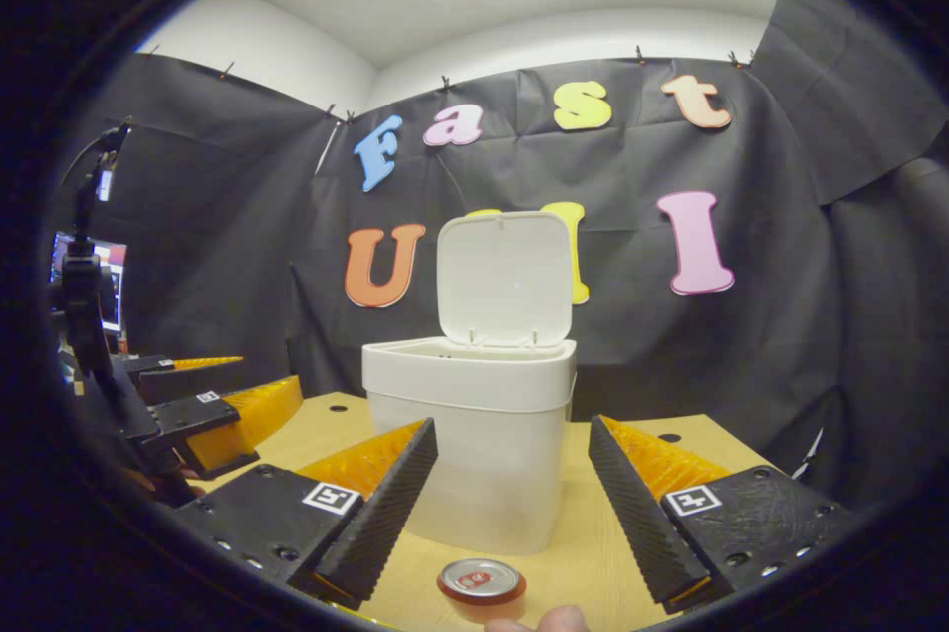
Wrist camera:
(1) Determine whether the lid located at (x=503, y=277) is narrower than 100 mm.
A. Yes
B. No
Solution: B
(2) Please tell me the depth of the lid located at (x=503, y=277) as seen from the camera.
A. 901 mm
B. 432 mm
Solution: B
